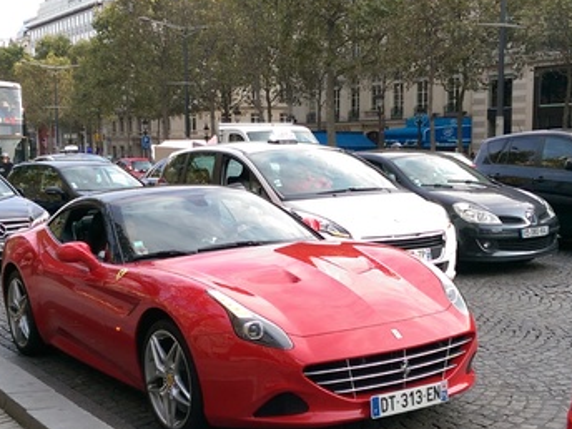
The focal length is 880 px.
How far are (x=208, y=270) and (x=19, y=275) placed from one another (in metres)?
2.71

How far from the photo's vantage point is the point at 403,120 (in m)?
59.3

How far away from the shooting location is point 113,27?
5705 centimetres

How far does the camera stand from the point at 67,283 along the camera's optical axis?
19.6 feet

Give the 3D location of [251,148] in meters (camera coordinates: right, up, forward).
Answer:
(-0.39, 0.75, 10.16)

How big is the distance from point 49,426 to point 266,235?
6.24ft

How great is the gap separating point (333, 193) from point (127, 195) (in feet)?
11.7

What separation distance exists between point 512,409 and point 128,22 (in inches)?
2113

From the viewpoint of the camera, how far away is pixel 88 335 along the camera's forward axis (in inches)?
223

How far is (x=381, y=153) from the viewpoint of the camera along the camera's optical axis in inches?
467

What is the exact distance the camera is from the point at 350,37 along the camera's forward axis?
35500 millimetres

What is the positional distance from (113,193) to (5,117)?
988 inches

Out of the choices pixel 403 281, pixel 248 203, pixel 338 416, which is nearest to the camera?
pixel 338 416

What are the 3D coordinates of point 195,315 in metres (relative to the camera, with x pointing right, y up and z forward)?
(-0.47, -0.52, 4.49)

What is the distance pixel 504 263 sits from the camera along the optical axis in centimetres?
1093

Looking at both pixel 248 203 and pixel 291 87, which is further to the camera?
pixel 291 87

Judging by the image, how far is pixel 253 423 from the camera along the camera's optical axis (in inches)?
170

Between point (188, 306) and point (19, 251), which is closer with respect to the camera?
point (188, 306)

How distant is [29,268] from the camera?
6.73 metres

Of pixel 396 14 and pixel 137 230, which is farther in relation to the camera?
pixel 396 14

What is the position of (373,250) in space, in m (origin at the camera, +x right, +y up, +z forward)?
(0.56, -0.23, 5.70)

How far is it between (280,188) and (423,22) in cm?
2576

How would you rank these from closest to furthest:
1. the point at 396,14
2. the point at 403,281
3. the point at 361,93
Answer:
the point at 403,281 < the point at 396,14 < the point at 361,93
